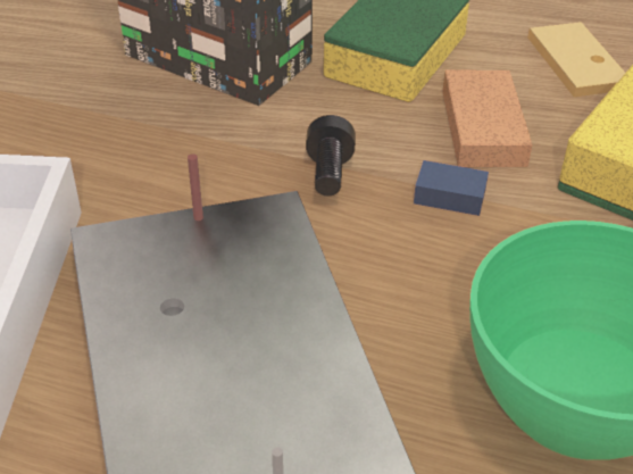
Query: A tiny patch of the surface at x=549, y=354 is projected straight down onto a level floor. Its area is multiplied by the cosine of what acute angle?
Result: Around 0°.
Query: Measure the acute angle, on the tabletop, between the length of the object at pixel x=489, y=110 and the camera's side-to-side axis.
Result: Around 89°.
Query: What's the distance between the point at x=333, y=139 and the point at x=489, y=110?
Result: Around 10.8cm.
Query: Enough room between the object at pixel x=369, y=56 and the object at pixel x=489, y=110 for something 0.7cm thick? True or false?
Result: True.
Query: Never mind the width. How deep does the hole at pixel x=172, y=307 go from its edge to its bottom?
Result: Around 0.6cm.
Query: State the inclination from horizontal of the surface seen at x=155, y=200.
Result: Around 0°.
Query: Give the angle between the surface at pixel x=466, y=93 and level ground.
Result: Around 0°.
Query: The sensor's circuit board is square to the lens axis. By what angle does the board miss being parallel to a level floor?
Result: Around 48°.
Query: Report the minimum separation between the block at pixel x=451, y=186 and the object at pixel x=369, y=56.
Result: Around 8.2cm.
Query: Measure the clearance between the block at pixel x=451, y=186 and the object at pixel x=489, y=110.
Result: Around 1.8cm.
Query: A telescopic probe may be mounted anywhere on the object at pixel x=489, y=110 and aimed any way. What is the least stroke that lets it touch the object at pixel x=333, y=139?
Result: Around 6.4cm.
